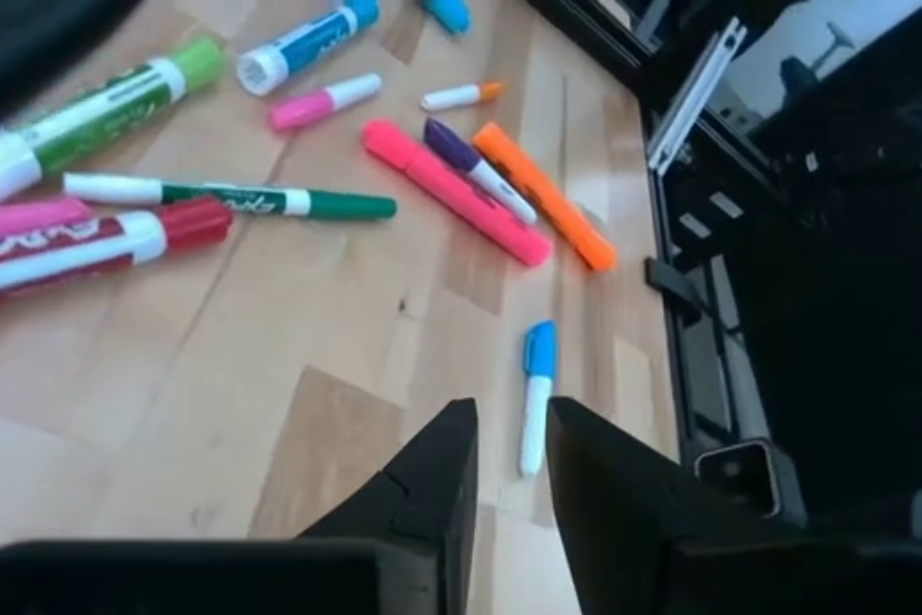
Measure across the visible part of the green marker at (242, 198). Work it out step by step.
Physical size ≈ 13.4 cm
Endpoints: (64, 186), (395, 209)
Size in the image = sqrt((395 - 64)^2 + (209 - 186)^2) = 332 px
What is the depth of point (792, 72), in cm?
318.9
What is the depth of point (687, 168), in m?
0.636
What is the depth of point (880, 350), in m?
1.910
